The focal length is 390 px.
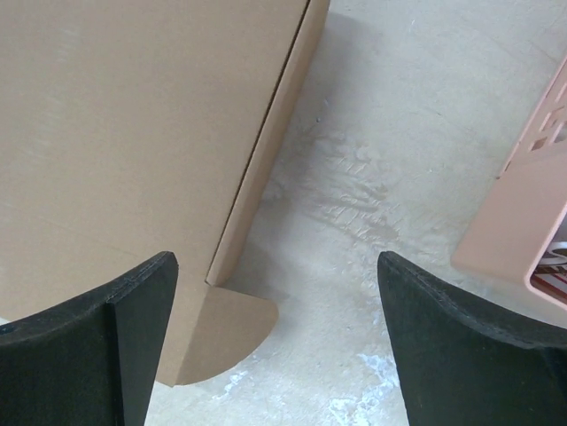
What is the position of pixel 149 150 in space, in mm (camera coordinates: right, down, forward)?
(-71, -33, 203)

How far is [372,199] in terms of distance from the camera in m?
0.257

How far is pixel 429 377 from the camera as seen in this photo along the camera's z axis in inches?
3.92

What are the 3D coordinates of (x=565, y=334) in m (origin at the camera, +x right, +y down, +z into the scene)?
(0.053, 0.023, 0.072)

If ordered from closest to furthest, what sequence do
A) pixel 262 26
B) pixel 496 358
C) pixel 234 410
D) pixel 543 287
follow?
pixel 496 358
pixel 262 26
pixel 543 287
pixel 234 410

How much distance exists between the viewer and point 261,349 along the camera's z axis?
0.258m

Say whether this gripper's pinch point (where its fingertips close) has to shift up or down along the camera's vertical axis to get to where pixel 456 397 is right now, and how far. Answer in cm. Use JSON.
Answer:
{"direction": "down", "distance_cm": 2.3}

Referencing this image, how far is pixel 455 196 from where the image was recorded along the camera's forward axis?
0.832ft

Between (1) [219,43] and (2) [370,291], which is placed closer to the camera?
(1) [219,43]

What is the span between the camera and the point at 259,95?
20.1cm

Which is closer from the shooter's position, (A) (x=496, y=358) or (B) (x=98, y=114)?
(A) (x=496, y=358)

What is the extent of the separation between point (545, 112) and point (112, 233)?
0.872 ft

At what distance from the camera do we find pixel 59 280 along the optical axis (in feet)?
0.670

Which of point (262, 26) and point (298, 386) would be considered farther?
point (298, 386)

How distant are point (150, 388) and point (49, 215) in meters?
0.133

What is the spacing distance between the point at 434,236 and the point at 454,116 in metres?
0.080

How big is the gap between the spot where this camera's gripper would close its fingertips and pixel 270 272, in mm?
112

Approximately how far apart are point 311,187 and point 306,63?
0.078 meters

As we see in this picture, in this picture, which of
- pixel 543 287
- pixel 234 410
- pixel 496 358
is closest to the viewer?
pixel 496 358

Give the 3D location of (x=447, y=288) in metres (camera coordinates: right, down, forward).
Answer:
(0.044, 0.020, 0.103)

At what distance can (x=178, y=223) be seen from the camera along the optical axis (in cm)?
19.3

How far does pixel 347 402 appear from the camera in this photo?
0.828ft

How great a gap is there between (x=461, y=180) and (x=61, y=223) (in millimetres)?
243

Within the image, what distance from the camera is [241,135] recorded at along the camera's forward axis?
20.1 cm

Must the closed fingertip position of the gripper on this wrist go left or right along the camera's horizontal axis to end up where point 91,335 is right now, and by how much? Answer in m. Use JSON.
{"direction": "left", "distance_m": 0.039}

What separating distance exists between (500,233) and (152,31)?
0.215 m

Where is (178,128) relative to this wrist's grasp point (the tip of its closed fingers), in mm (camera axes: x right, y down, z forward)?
(-52, -62, 53)
